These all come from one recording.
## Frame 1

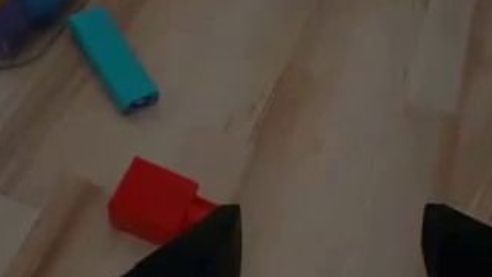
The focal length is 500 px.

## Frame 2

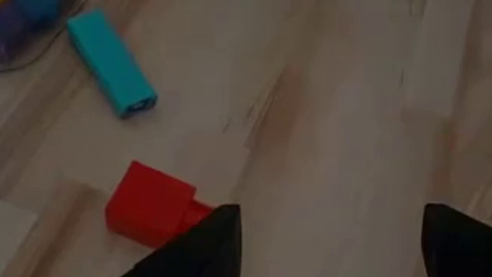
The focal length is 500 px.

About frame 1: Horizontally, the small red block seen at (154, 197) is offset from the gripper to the left.
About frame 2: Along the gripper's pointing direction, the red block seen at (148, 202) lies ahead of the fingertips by 13.7 centimeters.
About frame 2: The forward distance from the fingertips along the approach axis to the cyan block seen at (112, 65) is 21.4 centimeters.
